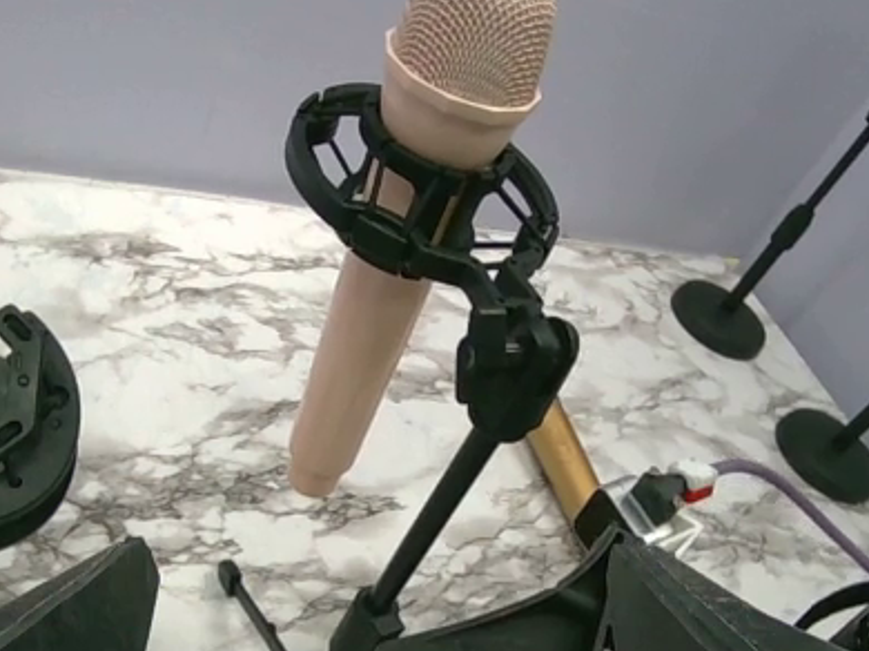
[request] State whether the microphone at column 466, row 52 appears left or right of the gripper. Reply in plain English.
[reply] To bring the tool in line with the microphone at column 466, row 52, nudge it right.
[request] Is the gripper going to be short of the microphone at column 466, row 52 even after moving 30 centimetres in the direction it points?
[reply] nope
